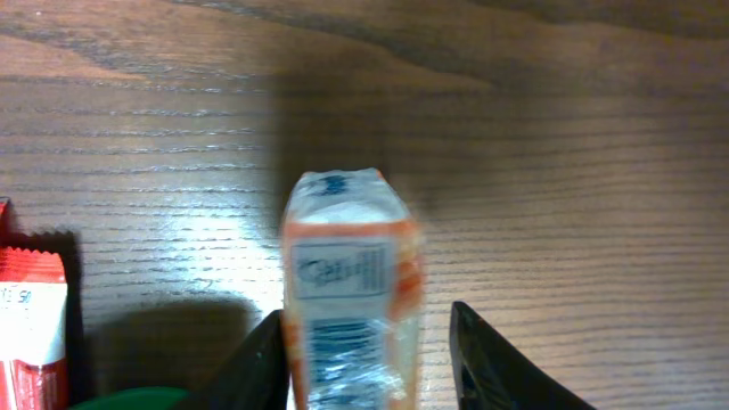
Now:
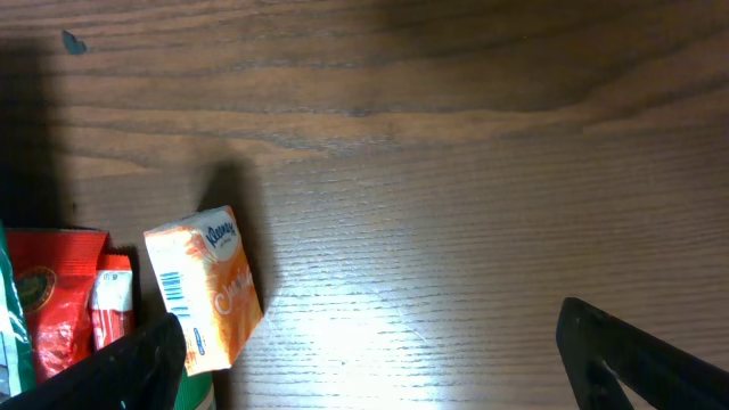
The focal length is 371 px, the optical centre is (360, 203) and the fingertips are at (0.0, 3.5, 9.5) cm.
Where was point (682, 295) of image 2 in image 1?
out of view
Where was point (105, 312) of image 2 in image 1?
[4, 367]
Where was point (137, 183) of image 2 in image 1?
[83, 102]
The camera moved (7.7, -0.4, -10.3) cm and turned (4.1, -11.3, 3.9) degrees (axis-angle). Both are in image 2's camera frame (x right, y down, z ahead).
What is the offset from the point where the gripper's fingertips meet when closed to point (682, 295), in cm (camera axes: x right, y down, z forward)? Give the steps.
Same point in image 1: out of view, so can't triangulate
Depth by eye: about 20.7 cm
Right of the camera: about 18.2 cm
Down from the camera: about 5.2 cm
Offset = (right, down, depth) - fingertips = (18.2, 5.2, 20.7) - (0.0, 3.5, 9.5) = (18.2, 1.7, 11.2) cm
Between the fingers? no
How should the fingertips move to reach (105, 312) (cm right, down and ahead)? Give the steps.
Same point in image 1: (4, 367)
Lens distortion: small
With the camera's turn undone = (4, 367) rotated by (-4.1, 11.3, -3.9) degrees = (125, 392)
Shift in y = 392 - 312 = 80 px
Pixels from centre = 392 - 203 = 189 px
Depth = (focal length * move down - pixels from centre * move ahead) / shift = (371 * (-0.4) - 189 * (-10.3)) / 80 = (-148.4 - (-1946.7)) / 80 = 1798.3 / 80 = 22.5 cm
Right of the camera: about -15.7 cm
Down from the camera: about 6.7 cm
Offset = (right, down, depth) - fingertips = (-15.7, 6.7, 22.5) - (0.0, 3.5, 9.5) = (-15.7, 3.2, 13.0) cm
Between the fingers? no
